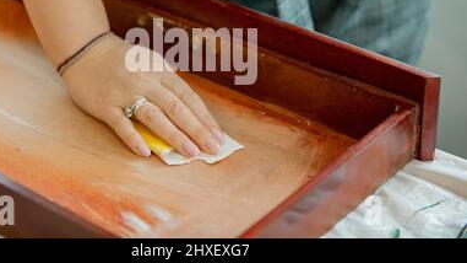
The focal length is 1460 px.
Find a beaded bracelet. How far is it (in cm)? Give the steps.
Location: (81, 52)
Edges: (58, 71), (110, 31)
Apparent size = √((110 − 58)² + (71 − 31)²) = 66 px
Real size ≈ 6.0 cm
Distance = focal length × real size ÷ apparent size = 1460 × 6.0 ÷ 66 = 132.7 cm
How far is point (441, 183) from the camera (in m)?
1.215
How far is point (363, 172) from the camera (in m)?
1.180
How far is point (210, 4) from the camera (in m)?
1.329
